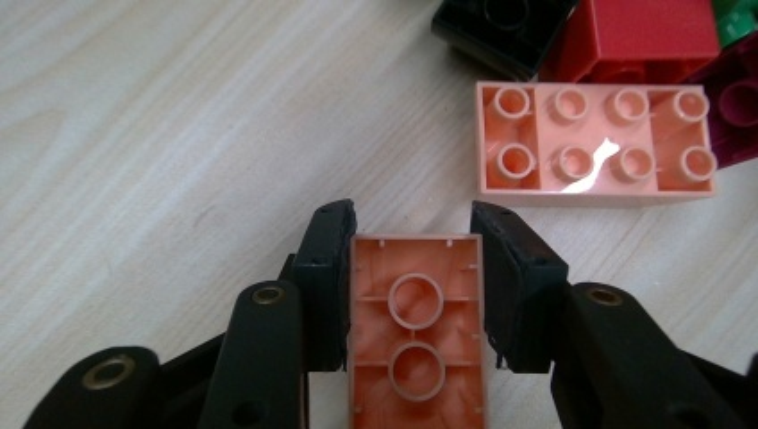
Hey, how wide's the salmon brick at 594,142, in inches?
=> about 1.2 in
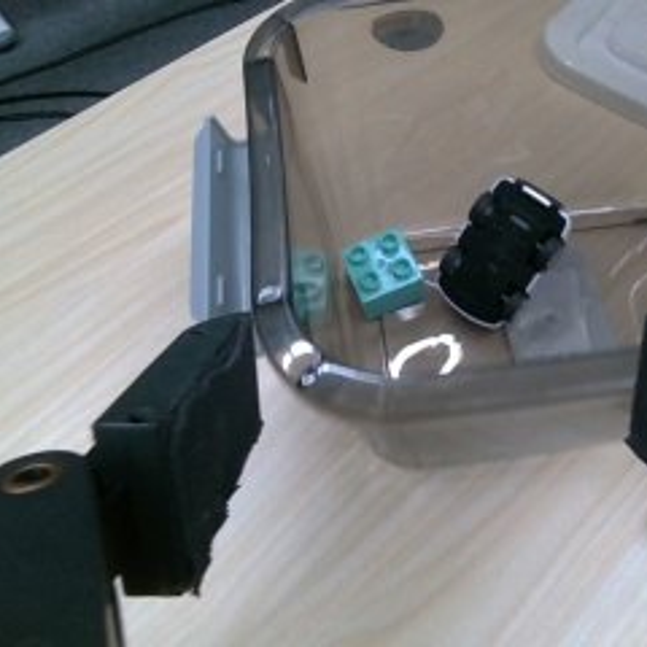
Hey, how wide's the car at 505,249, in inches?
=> about 1.6 in
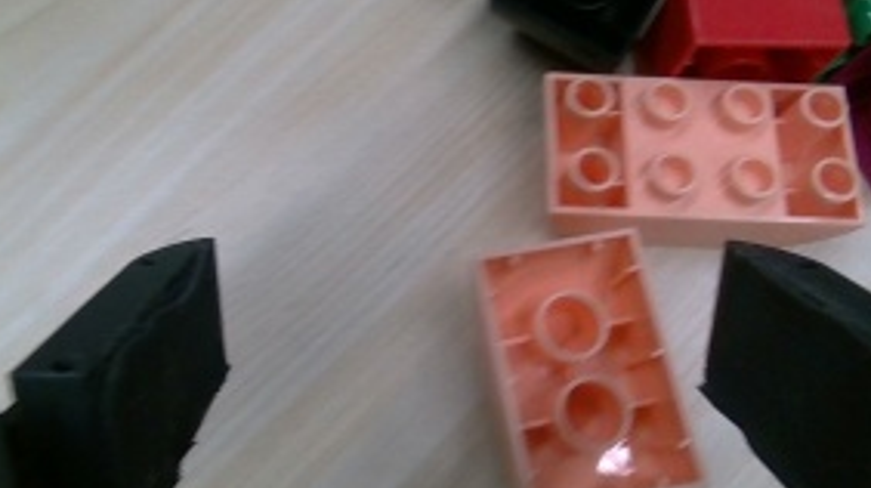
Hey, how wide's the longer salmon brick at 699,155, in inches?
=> about 1.3 in
